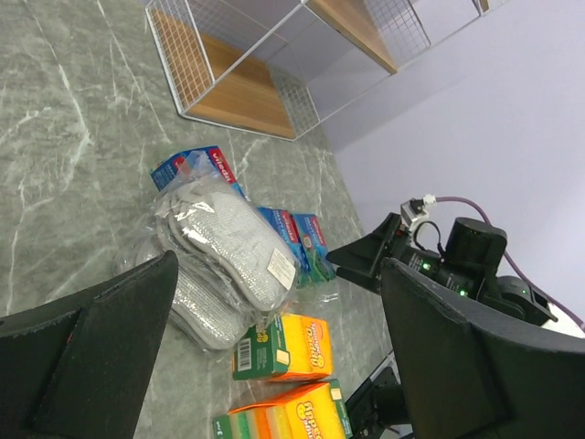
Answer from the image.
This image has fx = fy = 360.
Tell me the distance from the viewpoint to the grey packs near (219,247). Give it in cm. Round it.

about 34cm

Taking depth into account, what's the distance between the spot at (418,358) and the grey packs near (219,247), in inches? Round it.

about 10in

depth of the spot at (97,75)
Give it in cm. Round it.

about 44cm

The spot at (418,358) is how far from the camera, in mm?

about 105mm

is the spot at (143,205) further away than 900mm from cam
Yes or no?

no

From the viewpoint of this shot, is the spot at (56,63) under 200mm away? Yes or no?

no

